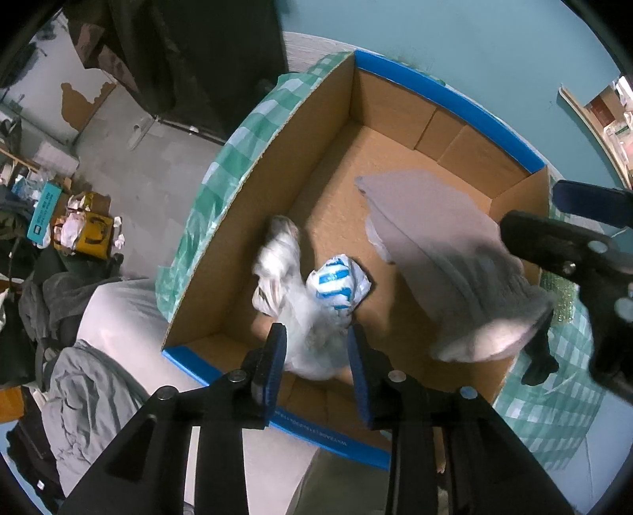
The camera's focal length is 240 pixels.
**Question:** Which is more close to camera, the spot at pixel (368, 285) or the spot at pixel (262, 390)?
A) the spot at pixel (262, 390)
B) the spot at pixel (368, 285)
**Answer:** A)

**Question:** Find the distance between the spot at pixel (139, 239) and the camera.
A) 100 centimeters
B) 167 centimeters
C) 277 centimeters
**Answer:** A)

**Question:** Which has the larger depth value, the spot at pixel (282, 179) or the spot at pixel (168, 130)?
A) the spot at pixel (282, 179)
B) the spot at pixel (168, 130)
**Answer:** B)

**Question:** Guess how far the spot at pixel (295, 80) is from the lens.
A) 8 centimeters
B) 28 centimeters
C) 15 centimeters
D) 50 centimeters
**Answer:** B)

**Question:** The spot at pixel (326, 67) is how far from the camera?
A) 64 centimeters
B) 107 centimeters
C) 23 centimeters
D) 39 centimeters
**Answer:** A)

